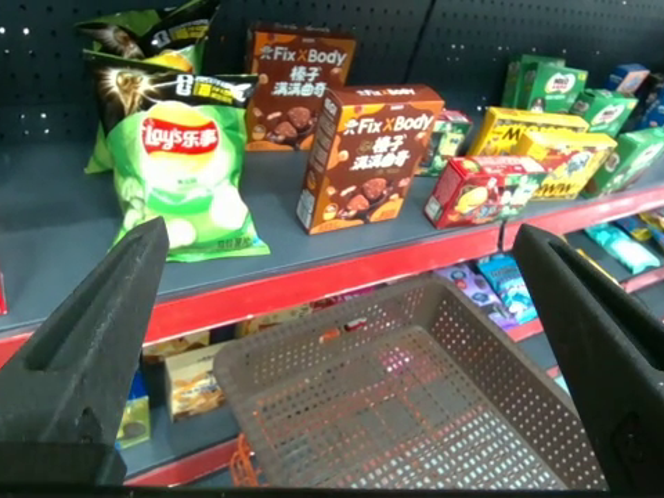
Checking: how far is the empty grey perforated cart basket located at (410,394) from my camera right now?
about 60.7 cm
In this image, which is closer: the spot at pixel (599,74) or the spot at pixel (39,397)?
the spot at pixel (39,397)
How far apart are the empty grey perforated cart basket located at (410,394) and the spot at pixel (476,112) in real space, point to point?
about 62.5 cm
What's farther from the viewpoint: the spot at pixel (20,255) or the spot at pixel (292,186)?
the spot at pixel (292,186)
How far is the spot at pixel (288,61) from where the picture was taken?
about 58.3 cm
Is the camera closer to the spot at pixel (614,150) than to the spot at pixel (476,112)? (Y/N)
Y
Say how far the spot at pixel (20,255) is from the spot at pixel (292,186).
about 33.3 cm
